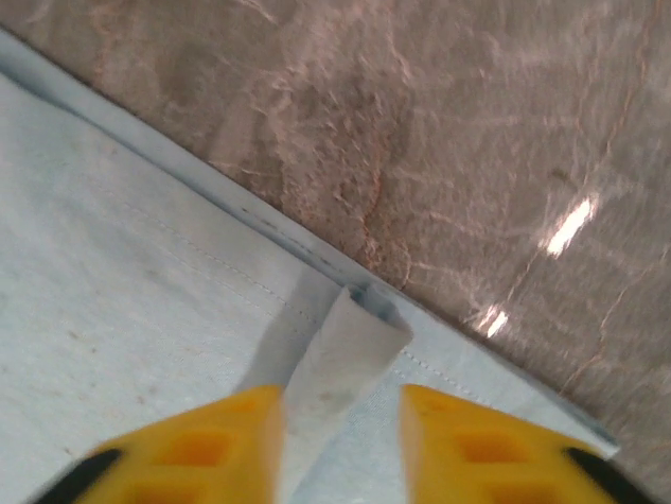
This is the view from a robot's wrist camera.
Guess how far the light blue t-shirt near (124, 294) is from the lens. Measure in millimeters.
126 mm
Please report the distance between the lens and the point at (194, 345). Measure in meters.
0.13 m
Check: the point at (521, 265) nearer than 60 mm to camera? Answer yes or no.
no
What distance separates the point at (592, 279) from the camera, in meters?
0.12 m
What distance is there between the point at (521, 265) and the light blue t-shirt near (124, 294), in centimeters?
12 cm
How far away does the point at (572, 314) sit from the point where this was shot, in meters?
0.12 m
